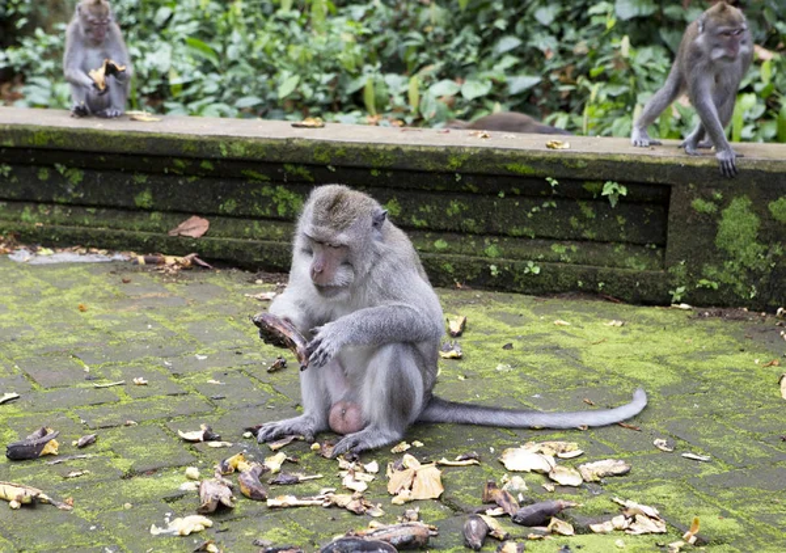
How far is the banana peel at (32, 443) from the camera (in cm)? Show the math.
Opposite edges: (5, 448), (57, 437)
Actual size ≈ 19.1 cm
Size in the image = sqrt((57 - 5)^2 + (448 - 437)^2) = 53 px
Focal length ≈ 1170 px
Depth = focal length * actual size / size in the image = 1170 * 19.1 / 53 = 421.6 cm
